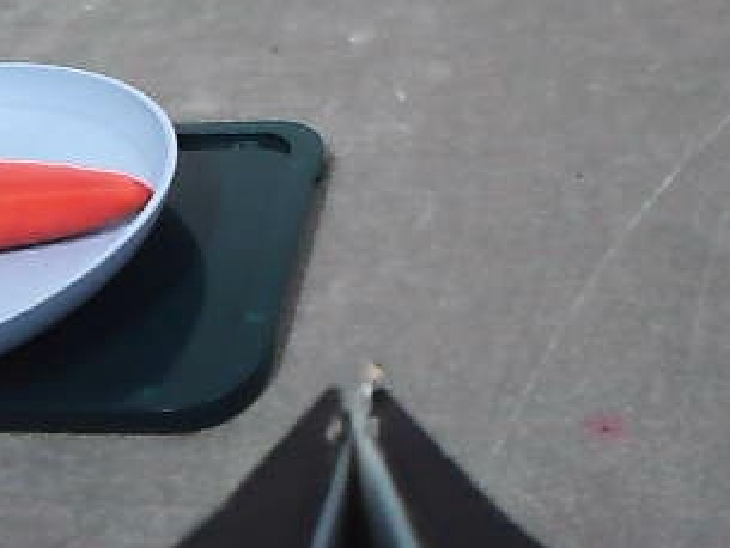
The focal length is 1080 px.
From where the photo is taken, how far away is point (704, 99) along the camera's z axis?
43.2 cm

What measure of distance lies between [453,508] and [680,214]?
11.51 inches

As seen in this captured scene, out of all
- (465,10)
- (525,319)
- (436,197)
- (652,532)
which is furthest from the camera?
(465,10)

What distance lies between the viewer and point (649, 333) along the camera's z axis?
1.060 feet

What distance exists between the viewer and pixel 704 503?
272 millimetres

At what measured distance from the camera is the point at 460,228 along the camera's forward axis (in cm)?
37.4

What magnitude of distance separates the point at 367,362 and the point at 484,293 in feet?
0.157

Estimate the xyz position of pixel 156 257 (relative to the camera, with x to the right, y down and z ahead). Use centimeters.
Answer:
(-7.1, -0.6, 36.7)

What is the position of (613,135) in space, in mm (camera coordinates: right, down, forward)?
(96, -54, 415)

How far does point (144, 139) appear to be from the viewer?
15.31 inches

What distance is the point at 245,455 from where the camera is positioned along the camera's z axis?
11.69 inches

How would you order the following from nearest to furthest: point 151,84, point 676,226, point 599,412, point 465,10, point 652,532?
point 652,532 → point 599,412 → point 676,226 → point 151,84 → point 465,10

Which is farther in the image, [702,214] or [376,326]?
[702,214]

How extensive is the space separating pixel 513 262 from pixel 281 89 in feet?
0.531

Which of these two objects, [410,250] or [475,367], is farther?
[410,250]

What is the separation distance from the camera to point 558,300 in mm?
339

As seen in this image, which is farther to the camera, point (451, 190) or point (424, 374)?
point (451, 190)

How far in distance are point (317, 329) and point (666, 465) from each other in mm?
112

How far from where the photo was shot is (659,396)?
0.302 m

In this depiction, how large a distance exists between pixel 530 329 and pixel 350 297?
0.059 metres

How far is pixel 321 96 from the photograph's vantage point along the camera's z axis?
461mm

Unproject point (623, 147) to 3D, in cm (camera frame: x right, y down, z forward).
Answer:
(9.8, -4.8, 40.8)

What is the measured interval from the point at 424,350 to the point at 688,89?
19.0 centimetres
